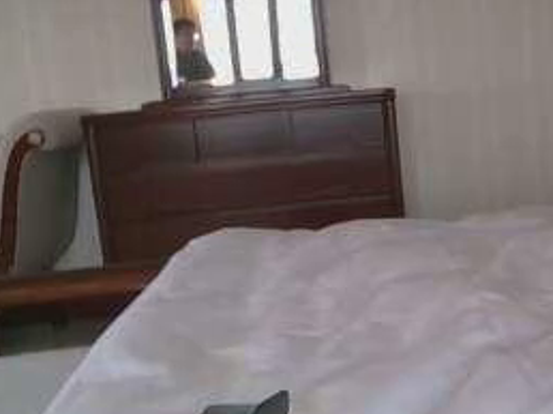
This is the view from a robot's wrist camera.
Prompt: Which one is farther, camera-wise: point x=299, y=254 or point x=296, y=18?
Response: Looks like point x=296, y=18.

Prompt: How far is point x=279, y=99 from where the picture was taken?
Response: About 3.25 m from the camera.

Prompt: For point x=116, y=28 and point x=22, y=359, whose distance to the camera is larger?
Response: Point x=116, y=28 is the more distant one.

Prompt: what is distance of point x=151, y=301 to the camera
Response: Its depth is about 1.24 m.

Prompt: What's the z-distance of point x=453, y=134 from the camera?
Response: Around 3.72 m.

